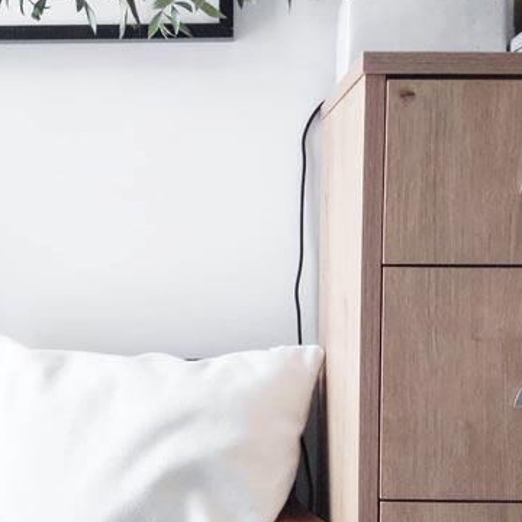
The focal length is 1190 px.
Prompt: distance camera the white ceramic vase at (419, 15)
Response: The depth is 4.1 feet.

